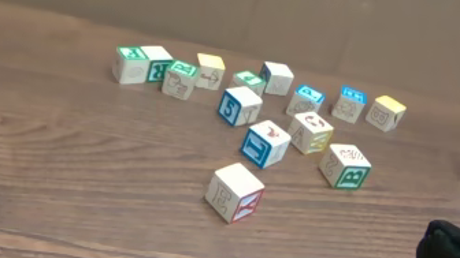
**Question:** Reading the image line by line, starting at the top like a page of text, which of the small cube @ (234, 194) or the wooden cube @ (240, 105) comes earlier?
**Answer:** the wooden cube

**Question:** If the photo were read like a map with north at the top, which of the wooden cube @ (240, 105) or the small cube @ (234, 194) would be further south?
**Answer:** the small cube

